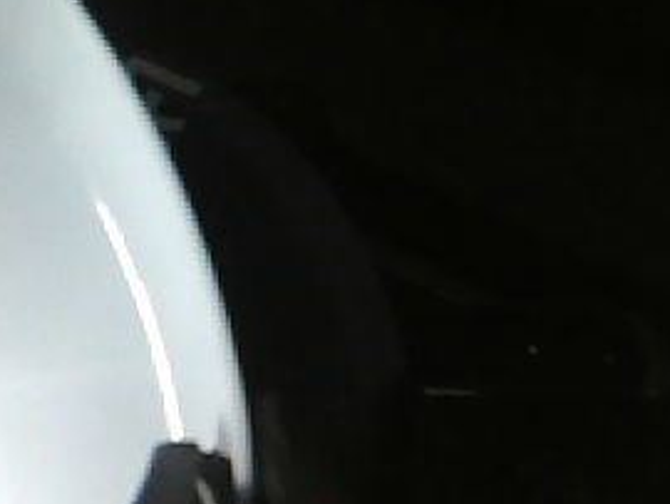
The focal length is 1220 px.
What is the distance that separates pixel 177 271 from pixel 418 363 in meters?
0.061

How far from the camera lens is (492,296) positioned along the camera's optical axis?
178 mm

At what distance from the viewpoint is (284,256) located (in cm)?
18.0

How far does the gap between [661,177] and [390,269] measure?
0.040m

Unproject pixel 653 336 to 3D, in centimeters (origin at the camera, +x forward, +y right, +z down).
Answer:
(17.5, 4.4, 1.1)

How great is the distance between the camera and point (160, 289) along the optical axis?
0.418 ft

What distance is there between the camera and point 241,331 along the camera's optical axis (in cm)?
18.0

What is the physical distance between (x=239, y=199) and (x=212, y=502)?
8.9 cm

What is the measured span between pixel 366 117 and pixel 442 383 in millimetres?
41

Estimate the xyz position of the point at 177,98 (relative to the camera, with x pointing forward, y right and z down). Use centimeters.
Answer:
(18.4, -2.4, -2.4)

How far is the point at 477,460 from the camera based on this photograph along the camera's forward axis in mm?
176

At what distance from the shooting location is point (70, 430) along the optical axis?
13.4cm

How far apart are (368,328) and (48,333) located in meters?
0.057

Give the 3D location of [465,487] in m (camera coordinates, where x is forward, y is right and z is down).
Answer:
(0.176, 0.018, 0.033)

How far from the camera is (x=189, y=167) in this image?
7.22 inches

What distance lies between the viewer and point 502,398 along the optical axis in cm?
17.7

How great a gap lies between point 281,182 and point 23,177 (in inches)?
2.12

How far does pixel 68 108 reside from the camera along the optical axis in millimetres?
132
